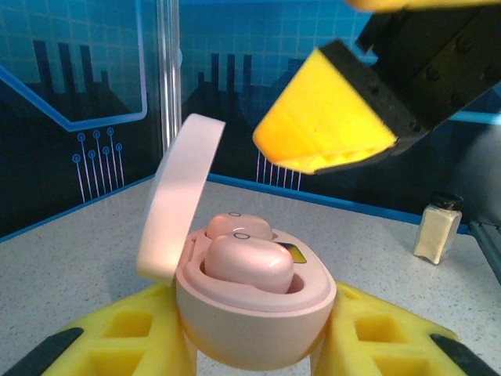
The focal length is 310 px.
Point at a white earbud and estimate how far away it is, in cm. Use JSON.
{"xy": [239, 258], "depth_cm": 6.6}
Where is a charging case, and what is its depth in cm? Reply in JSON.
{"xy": [249, 328], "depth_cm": 5.8}
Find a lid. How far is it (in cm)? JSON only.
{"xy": [444, 200], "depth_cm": 44.2}
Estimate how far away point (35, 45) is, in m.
0.497
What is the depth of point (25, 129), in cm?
50.7
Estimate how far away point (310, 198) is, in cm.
72.4
